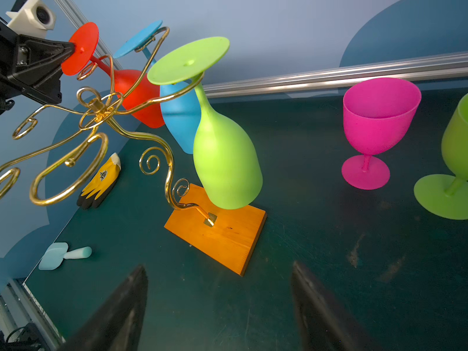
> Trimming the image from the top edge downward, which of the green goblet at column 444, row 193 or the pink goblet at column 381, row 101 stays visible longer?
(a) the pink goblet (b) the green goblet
b
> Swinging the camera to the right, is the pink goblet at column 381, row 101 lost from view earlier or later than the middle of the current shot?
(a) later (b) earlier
a
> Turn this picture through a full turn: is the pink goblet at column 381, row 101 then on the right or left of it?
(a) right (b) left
a
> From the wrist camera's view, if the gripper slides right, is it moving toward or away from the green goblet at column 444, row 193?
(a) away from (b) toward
b
